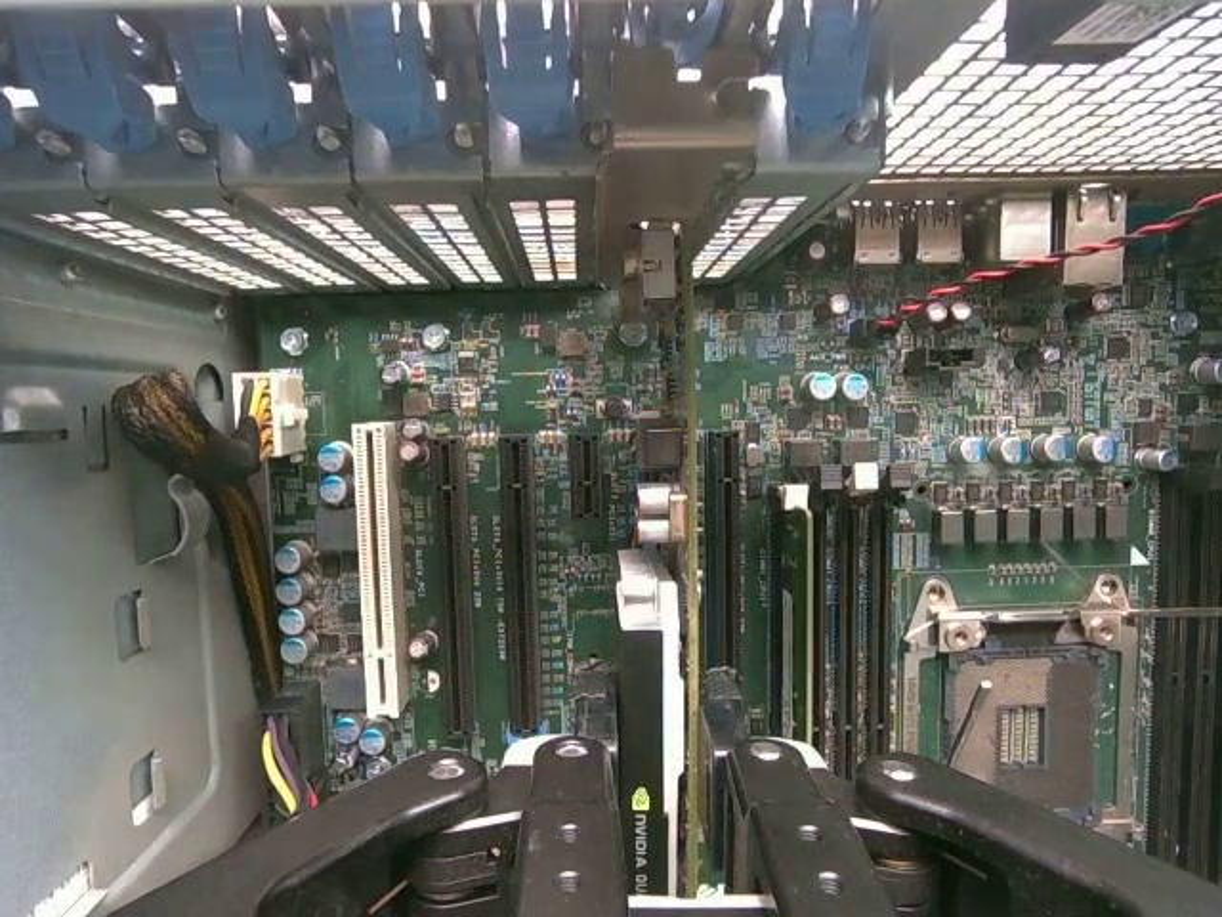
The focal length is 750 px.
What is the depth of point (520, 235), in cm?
15.5
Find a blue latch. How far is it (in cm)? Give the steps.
Pixel: (384, 79)
Opposite edges: (340, 86), (427, 65)
Size in pixels = sqrt((427 - 340)**2 + (86 - 65)**2) = 89 px
Actual size ~ 1.2 cm
Distance = focal length * actual size / size in pixels = 750 * 1.2 / 89 = 10.1 cm
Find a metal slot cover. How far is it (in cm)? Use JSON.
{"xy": [659, 191], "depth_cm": 12.6}
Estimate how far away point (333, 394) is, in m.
0.223
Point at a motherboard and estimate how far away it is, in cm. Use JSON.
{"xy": [556, 402], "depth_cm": 22.5}
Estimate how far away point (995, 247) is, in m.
0.202
